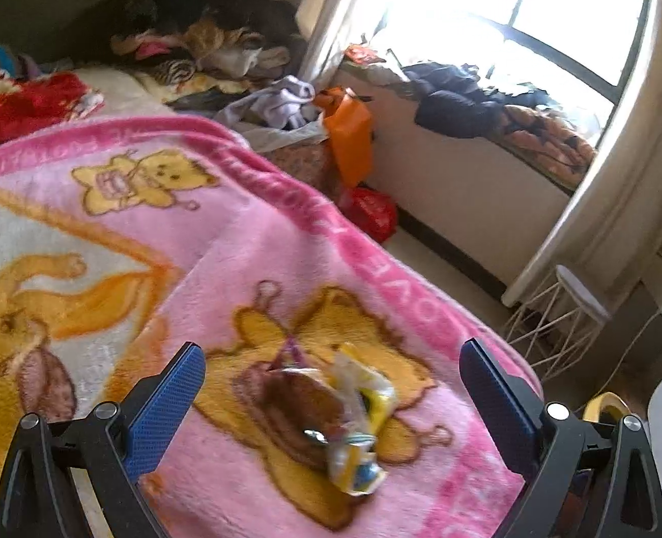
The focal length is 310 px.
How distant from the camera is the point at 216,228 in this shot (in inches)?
13.07

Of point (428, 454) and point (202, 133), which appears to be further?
point (202, 133)

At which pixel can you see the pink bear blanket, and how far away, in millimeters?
(237, 243), 303 millimeters

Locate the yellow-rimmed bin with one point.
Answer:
(603,403)

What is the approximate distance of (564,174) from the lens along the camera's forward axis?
102.2cm

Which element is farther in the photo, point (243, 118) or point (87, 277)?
point (243, 118)

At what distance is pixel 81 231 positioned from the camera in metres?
0.249

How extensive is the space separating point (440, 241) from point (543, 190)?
0.591 m

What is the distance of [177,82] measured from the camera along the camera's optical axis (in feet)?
3.632

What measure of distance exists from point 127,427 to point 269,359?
0.177m

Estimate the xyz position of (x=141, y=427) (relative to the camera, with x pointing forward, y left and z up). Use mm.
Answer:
(63, 49, -42)

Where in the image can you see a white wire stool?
(563,319)

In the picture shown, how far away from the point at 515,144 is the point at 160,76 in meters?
1.603

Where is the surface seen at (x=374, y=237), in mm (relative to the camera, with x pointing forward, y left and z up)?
(1421, -200, 142)

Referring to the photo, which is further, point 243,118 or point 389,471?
point 243,118

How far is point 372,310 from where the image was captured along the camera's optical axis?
31.3 centimetres

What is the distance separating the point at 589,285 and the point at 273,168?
1178 mm

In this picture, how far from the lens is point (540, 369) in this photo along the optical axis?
1.047m

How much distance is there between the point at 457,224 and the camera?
1.441 metres

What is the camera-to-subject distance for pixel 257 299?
0.274 m
